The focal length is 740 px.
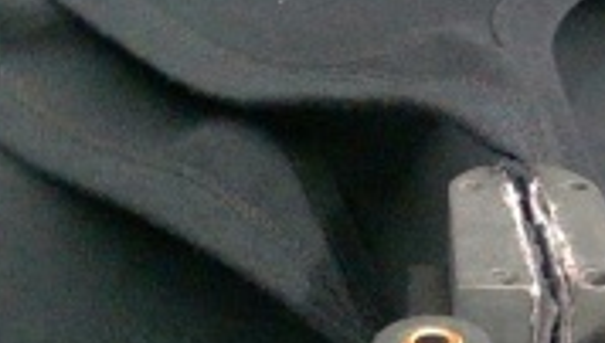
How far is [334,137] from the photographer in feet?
0.605

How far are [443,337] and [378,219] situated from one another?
0.104 metres

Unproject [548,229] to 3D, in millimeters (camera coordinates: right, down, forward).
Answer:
(31, 7, 90)

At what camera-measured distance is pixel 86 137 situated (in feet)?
0.593

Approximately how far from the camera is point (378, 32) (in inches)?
8.53

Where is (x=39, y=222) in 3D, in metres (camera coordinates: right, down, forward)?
(-0.054, 0.011, 0.169)

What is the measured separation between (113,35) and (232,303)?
2.88 inches

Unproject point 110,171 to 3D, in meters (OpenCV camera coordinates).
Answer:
(-0.040, 0.000, 0.172)

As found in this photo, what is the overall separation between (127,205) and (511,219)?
0.315 ft

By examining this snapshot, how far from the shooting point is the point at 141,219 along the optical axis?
0.176m

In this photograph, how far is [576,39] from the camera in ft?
0.790

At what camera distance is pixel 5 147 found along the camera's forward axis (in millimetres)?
178

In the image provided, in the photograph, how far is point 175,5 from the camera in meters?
0.210

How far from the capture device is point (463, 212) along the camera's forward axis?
0.096m

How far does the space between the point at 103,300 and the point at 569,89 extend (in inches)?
5.96

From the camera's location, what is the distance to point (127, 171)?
0.565 ft
